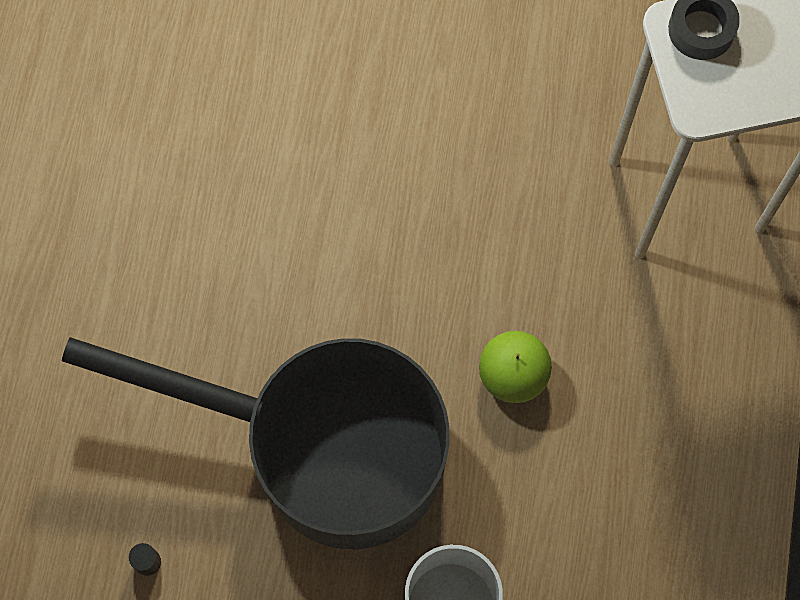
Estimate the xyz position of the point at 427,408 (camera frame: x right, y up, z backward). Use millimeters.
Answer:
(25, -98, -1465)

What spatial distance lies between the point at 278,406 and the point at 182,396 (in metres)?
0.112

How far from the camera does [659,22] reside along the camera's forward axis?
4.142ft

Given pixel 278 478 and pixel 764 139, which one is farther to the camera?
pixel 764 139

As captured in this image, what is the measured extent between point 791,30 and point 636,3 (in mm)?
357

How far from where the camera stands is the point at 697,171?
1.547 metres

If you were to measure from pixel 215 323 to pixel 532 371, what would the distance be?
0.981 feet

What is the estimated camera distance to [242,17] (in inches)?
62.89

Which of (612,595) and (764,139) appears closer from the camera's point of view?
(612,595)

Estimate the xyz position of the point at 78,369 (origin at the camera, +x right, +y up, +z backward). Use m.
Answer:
(-0.295, -0.064, -1.491)

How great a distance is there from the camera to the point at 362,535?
135.9 centimetres

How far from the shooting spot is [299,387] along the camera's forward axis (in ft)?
4.833

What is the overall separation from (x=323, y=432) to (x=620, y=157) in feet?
1.249

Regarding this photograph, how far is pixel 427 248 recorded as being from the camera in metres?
1.525

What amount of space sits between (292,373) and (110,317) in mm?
198

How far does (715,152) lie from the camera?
1552mm

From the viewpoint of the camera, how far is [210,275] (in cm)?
151.7

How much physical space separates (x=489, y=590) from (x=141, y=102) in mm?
572

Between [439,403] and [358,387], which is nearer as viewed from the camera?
[439,403]

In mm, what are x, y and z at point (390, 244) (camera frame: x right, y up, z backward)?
(-9, 52, -1526)

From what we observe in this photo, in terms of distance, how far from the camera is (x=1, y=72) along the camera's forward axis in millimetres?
1581
